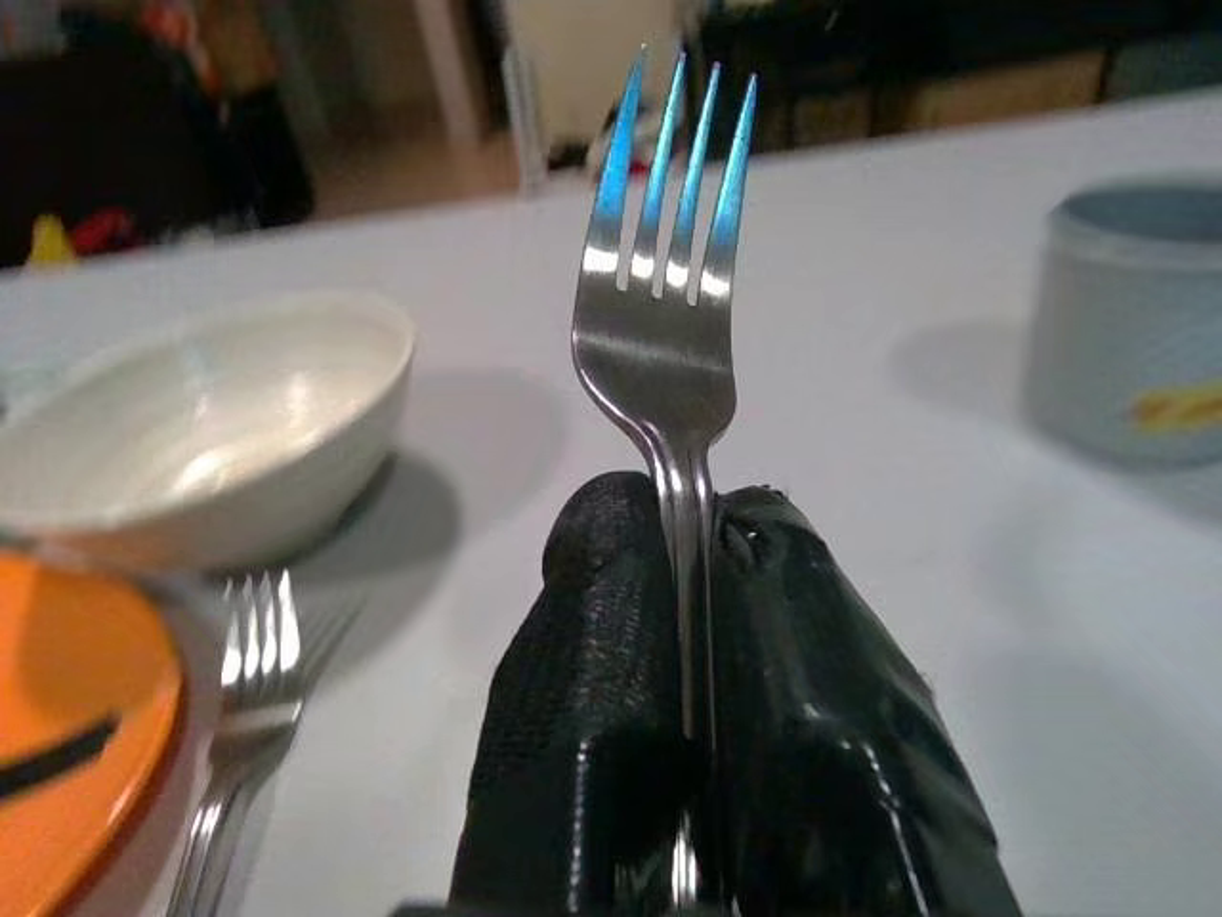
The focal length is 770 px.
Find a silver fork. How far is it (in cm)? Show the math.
Position in the image: (652, 352)
Opposite edges: (597, 402), (732, 410)
Span in pixels = √((732 − 597)² + (410 − 402)²) = 135 px
True span ≈ 2.0 cm
Distance = focal length × true span / span in pixels = 770 × 2.0 / 135 = 11.4 cm
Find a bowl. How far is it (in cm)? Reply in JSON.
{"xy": [205, 447], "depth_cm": 32.2}
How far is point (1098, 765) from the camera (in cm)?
18.1
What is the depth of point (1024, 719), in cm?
19.4
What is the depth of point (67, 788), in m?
0.197
